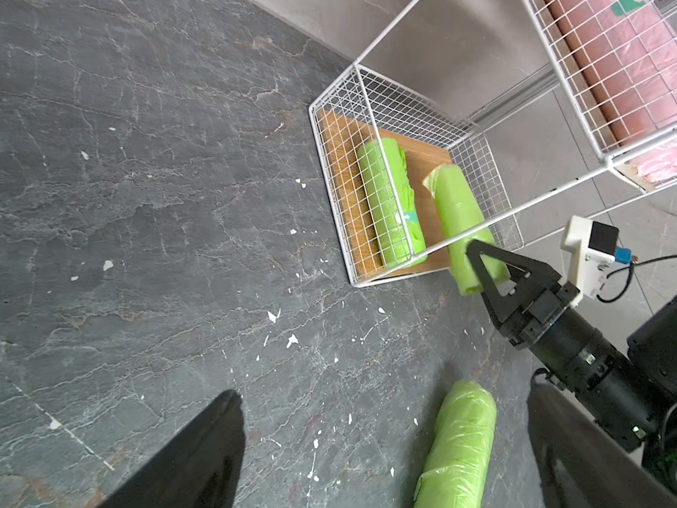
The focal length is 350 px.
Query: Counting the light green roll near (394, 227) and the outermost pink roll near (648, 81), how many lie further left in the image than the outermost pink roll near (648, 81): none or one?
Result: One
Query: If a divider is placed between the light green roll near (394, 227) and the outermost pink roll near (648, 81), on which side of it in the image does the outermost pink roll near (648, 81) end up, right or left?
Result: Right
